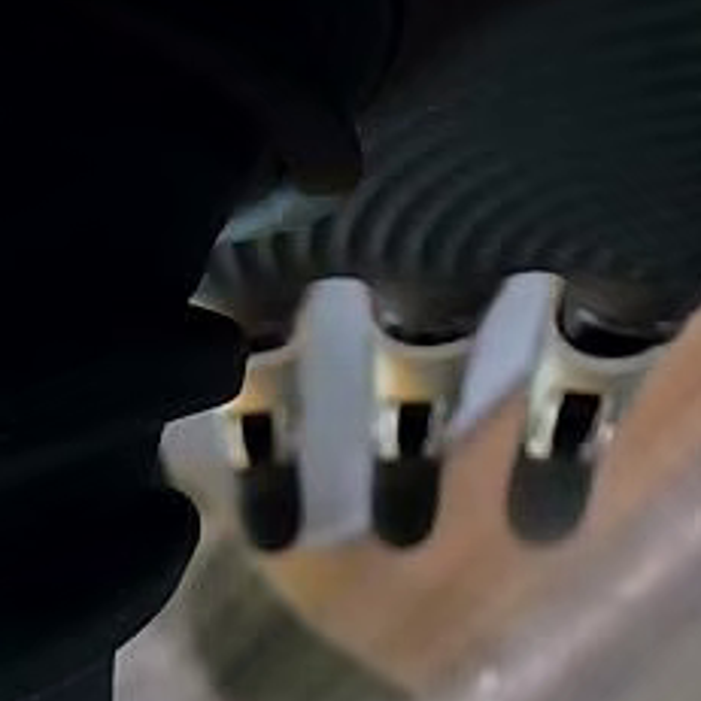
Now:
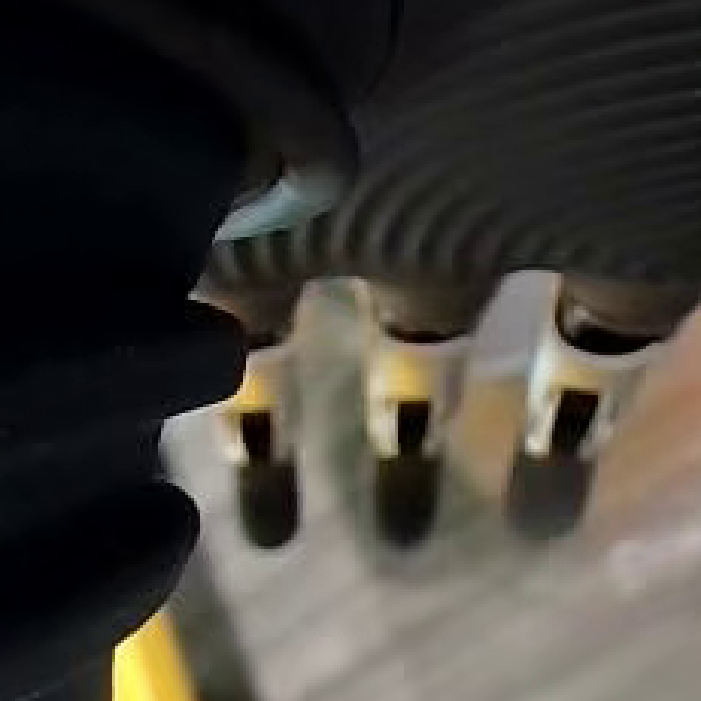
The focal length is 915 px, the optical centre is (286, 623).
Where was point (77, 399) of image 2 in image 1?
on the gripper
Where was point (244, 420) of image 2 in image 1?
on the gripper
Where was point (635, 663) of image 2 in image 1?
out of view
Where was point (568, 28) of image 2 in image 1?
on the gripper
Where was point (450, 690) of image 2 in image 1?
out of view
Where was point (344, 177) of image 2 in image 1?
on the gripper
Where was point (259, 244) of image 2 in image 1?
on the gripper
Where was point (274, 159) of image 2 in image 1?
on the gripper
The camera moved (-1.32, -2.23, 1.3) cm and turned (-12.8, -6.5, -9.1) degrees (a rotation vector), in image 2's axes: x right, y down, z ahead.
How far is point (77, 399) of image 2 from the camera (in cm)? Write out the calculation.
Match in image 1: it moves with the camera, so can't triangulate
Estimated depth ≈ 6.0 cm
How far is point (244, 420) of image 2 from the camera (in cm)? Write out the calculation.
Match in image 1: it moves with the camera, so can't triangulate
Estimated depth ≈ 17.1 cm
